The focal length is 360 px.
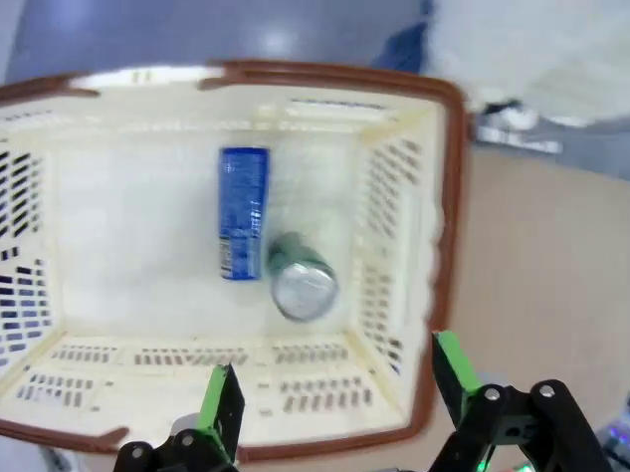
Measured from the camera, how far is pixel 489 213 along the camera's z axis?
17.14 inches

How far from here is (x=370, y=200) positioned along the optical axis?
1.167 feet

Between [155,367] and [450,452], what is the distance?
0.317m

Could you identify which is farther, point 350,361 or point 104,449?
point 350,361

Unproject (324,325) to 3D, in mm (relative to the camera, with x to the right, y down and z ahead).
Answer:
(12, 104, 413)

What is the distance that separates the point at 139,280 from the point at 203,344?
0.102 metres

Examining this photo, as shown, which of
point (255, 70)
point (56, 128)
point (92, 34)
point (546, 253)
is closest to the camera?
point (255, 70)

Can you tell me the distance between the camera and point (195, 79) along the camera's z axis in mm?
178

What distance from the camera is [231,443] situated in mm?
106

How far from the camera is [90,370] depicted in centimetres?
29.2

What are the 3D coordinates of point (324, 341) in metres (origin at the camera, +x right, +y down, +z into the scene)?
(0.011, 0.119, 0.398)

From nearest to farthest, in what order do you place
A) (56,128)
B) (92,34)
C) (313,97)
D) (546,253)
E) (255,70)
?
(255,70), (313,97), (56,128), (92,34), (546,253)

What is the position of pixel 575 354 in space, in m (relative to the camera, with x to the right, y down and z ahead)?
(0.488, 0.220, 0.523)

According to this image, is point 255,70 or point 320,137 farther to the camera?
point 320,137

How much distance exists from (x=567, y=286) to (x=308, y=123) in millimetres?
487

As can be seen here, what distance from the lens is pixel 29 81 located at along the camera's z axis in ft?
0.500

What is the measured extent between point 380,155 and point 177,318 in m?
0.281

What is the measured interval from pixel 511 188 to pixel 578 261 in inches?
8.13

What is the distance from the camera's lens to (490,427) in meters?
0.078

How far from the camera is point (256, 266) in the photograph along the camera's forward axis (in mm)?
344

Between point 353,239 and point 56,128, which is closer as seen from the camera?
point 56,128

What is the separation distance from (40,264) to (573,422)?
45.1cm

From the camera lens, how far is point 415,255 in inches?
9.77
